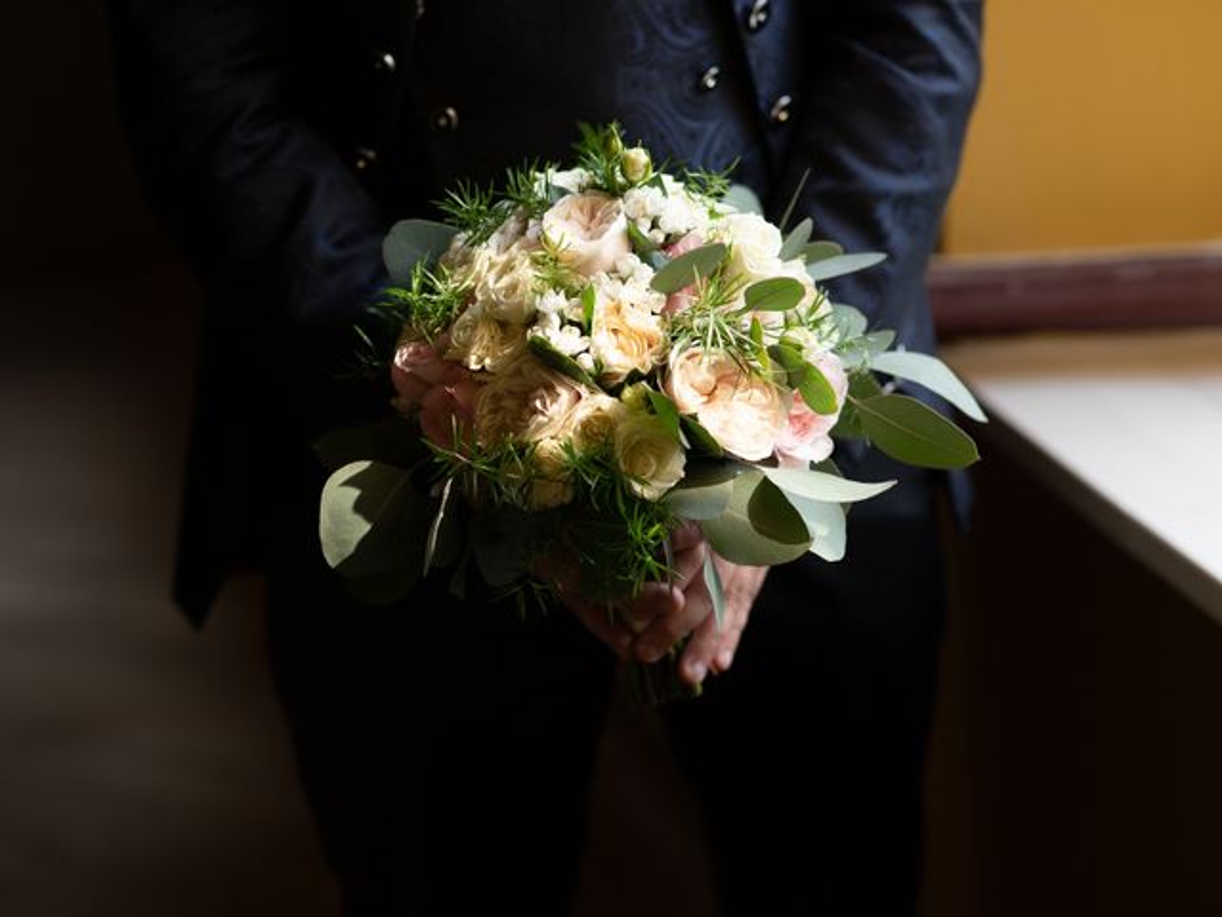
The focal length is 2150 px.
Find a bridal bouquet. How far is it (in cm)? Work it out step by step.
Pixel: (617, 390)
Edge pixels: (319, 447), (938, 362)
Size in pixels = sqrt((938 - 319)**2 + (447 - 362)**2) = 625 px
True size ~ 33.2 cm
Depth = focal length * true size / size in pixels = 2150 * 33.2 / 625 = 114.2 cm
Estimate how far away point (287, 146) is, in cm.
138.0
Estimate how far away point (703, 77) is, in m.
1.36
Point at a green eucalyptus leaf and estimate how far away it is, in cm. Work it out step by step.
Pixel: (823, 486)
Edge pixels: (760, 470), (894, 486)
Size in pixels = sqrt((894 - 760)**2 + (486 - 470)**2) = 135 px
True size ~ 7.1 cm
Depth = focal length * true size / size in pixels = 2150 * 7.1 / 135 = 113.1 cm
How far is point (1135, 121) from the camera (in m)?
1.64
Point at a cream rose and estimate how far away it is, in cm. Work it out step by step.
Pixel: (728, 402)
Edge pixels: (673, 360), (776, 438)
Size in pixels = sqrt((776 - 673)**2 + (438 - 360)**2) = 129 px
True size ~ 6.7 cm
Depth = focal length * true size / size in pixels = 2150 * 6.7 / 129 = 111.7 cm
